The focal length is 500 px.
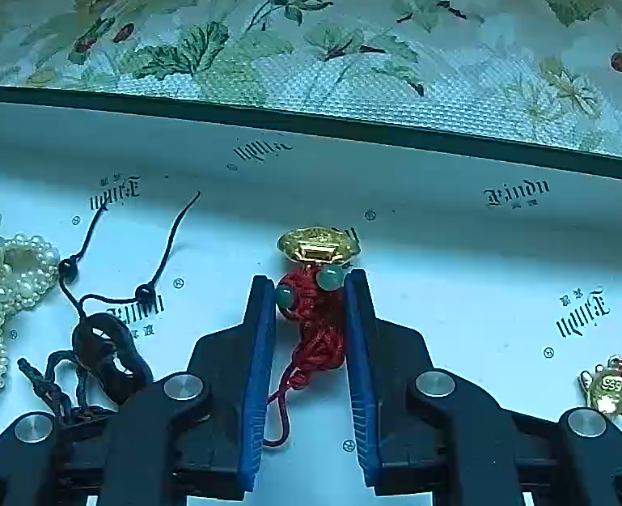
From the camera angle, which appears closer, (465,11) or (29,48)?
(465,11)

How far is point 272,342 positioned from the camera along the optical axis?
0.10 meters

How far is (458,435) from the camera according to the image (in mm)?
70

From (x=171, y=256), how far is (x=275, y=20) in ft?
0.35

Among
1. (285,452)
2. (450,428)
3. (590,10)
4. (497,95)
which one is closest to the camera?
(450,428)

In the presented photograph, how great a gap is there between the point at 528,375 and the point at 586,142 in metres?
0.10

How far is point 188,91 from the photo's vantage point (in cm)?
17.3

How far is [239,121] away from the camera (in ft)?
0.42

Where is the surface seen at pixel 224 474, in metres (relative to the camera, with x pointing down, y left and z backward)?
(0.034, 0.013, -0.069)

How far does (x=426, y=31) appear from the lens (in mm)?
178

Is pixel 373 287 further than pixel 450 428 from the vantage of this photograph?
Yes

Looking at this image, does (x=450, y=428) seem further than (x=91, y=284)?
No

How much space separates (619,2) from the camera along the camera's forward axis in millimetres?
201

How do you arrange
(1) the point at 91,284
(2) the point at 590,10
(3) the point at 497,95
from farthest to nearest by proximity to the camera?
(2) the point at 590,10
(3) the point at 497,95
(1) the point at 91,284

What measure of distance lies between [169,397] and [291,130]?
7.5cm

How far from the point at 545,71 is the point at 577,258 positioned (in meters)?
0.08

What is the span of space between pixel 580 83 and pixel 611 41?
0.04 meters

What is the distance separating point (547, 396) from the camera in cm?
12.1

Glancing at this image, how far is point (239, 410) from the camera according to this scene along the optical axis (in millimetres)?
80

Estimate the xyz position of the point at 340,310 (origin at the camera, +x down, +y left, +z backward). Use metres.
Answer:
(0.014, -0.007, -0.121)

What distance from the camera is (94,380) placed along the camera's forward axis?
0.13 m

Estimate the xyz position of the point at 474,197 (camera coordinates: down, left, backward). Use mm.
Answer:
(-14, -45, -132)
